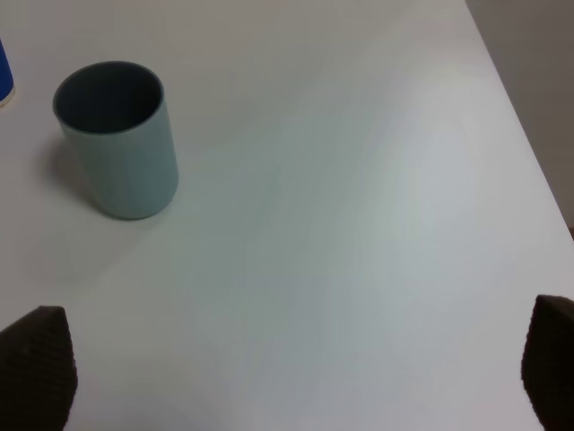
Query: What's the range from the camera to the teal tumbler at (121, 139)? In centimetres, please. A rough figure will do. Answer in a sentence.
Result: Looking through the camera, the teal tumbler at (121, 139) is about 31 cm away.
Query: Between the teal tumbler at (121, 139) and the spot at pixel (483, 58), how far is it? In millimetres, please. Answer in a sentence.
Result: A string stretched from the spot at pixel (483, 58) to the teal tumbler at (121, 139) would measure 380 mm.
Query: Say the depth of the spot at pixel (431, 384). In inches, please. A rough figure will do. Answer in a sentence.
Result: Relative to the camera, the spot at pixel (431, 384) sits at a depth of 13 in.
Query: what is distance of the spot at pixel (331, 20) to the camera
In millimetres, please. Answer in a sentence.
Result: Along the camera's viewing axis, the spot at pixel (331, 20) is 569 mm out.
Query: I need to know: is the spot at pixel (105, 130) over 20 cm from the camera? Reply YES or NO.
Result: YES
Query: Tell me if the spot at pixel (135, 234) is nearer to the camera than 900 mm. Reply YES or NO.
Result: YES
